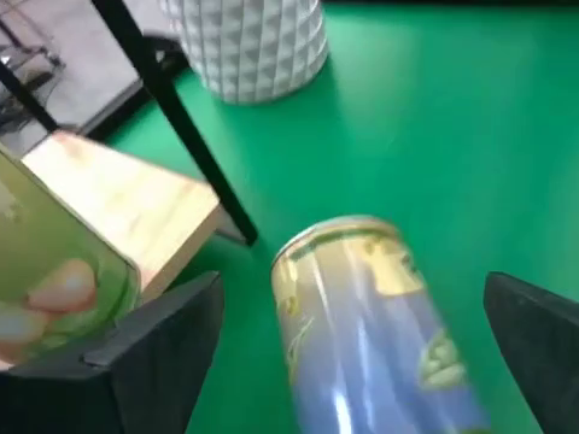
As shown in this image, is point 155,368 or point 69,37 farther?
point 69,37

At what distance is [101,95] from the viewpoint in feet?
8.34

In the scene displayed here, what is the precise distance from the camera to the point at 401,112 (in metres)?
0.30

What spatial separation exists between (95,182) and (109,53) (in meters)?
3.14

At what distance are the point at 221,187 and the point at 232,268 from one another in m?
0.06

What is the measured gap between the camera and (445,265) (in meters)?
0.21

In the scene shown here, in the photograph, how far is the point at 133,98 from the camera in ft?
1.36

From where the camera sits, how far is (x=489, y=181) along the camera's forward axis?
0.24m

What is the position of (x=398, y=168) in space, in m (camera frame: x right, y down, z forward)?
(0.076, -0.034, 0.268)

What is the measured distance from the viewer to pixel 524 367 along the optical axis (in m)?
0.09

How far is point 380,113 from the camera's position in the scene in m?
0.31

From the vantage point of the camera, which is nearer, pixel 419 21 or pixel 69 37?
pixel 419 21

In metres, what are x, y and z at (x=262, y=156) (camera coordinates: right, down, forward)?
(-0.021, -0.049, 0.316)

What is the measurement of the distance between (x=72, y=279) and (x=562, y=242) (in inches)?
9.56

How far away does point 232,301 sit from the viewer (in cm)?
23.7

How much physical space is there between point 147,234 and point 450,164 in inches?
7.73

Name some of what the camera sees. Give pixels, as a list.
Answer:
- tipped can (372, 332)

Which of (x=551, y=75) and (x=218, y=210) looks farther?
(x=551, y=75)
